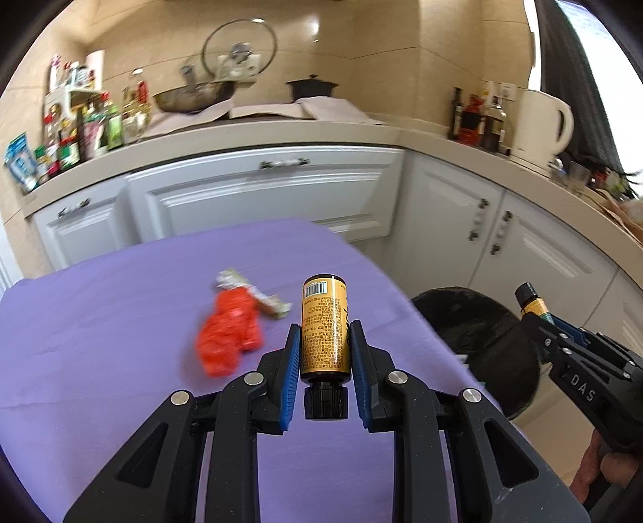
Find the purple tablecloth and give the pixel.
<120, 322>
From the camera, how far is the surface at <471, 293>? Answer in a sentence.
That's 41.2 cm.
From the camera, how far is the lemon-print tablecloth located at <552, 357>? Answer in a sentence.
There isn't a lemon-print tablecloth in this view.
